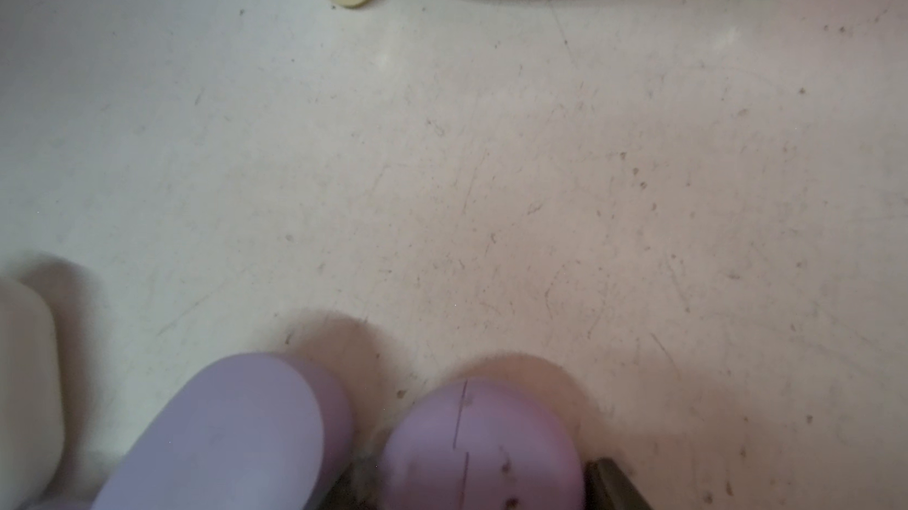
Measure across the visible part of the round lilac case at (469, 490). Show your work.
Actual size ≈ 4.6 cm
Endpoints: (380, 490), (583, 490)
Size in pixels = 583 − 380 = 203 px
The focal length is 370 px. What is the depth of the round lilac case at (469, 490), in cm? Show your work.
Depth = focal length × actual size / size in pixels = 370 × 4.6 / 203 = 8.4 cm
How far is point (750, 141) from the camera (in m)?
0.120
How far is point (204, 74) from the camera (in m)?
0.136
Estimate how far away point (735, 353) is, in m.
0.105
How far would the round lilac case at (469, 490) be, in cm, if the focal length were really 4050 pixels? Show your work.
Depth = focal length × actual size / size in pixels = 4050 × 4.6 / 203 = 91.8 cm
